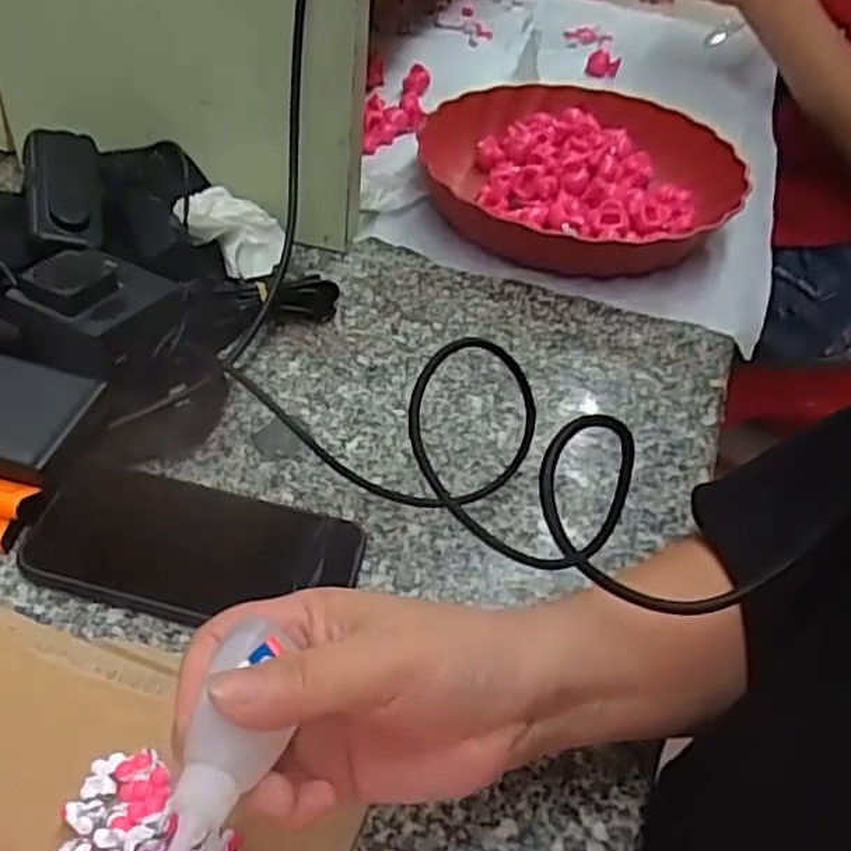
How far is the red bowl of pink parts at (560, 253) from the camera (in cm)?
65.4
